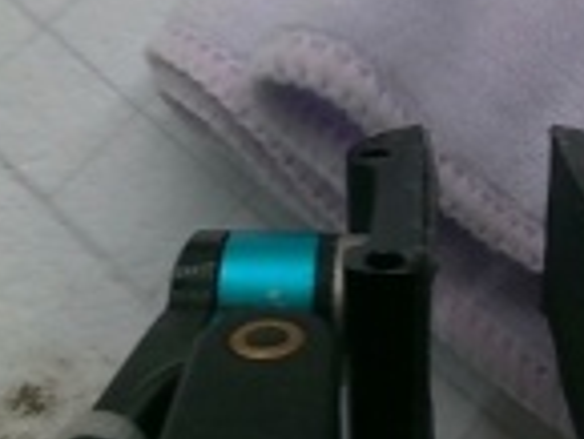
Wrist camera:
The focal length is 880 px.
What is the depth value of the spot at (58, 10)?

15 cm

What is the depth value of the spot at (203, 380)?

7 cm

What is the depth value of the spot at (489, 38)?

12 cm

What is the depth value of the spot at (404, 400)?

8 cm

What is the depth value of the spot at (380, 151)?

9 cm

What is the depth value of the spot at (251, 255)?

8 cm

